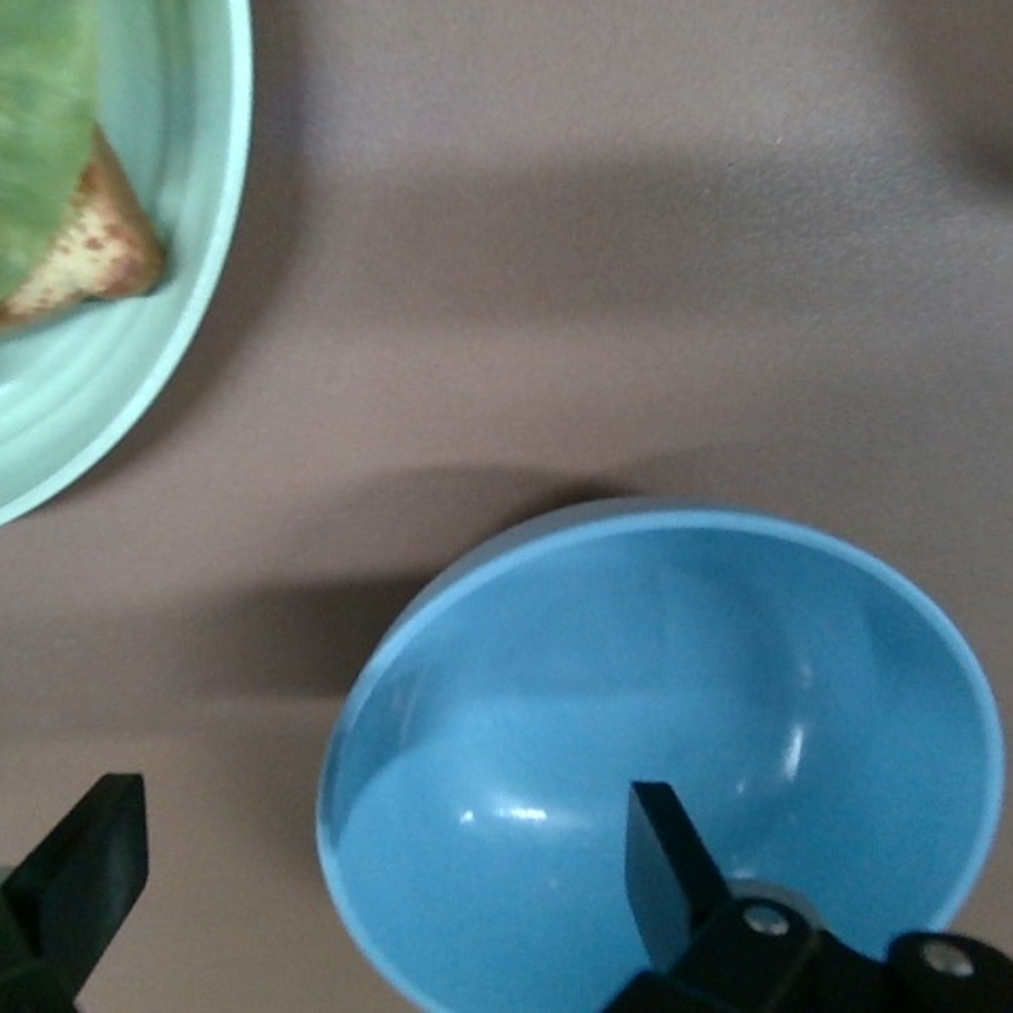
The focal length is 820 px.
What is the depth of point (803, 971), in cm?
9.6
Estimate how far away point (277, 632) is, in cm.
20.8
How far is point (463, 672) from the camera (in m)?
0.203
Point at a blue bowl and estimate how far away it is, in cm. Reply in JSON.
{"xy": [731, 655], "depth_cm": 20.2}
